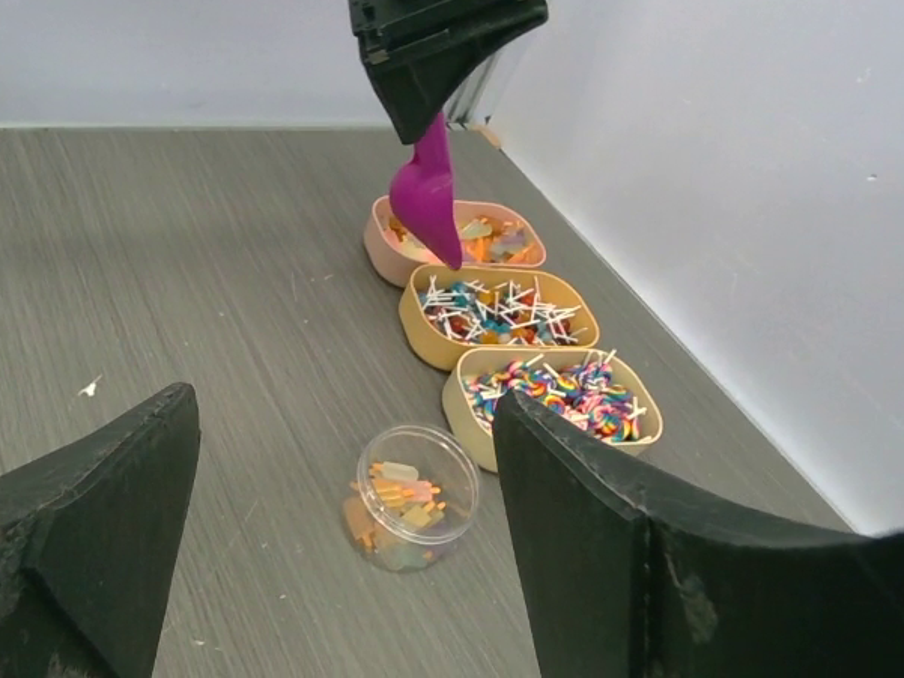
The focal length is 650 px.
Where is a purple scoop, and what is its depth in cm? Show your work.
Position in the image: (420, 196)
Endpoints: (389, 199), (453, 191)
Size in pixels = √((453 − 389)² + (199 − 191)²) = 64 px
Actual size ≈ 4.7 cm
Distance from the camera = focal length × actual size / size in pixels = 650 × 4.7 / 64 = 47.7 cm
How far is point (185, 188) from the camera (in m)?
0.645
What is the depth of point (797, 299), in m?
0.637
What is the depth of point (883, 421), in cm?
59.0
